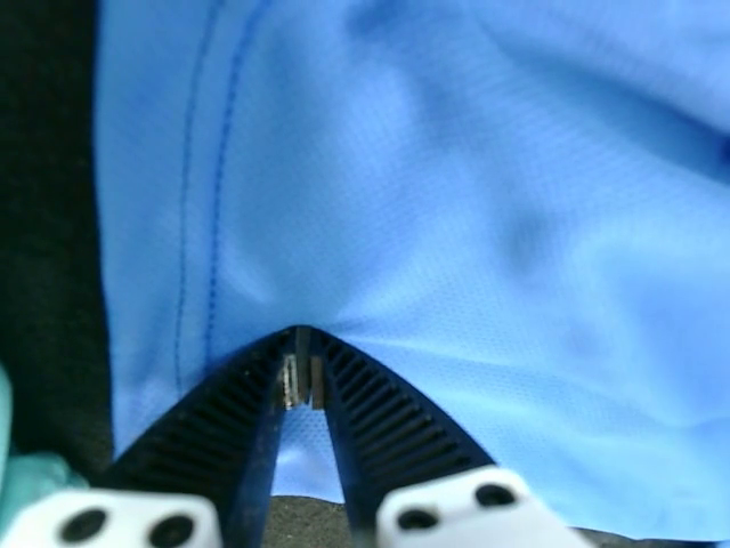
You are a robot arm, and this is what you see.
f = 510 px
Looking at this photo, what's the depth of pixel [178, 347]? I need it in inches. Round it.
Roughly 5 inches

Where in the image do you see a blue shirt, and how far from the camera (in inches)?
[456, 206], 5 inches

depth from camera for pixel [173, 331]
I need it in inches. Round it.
Roughly 5 inches

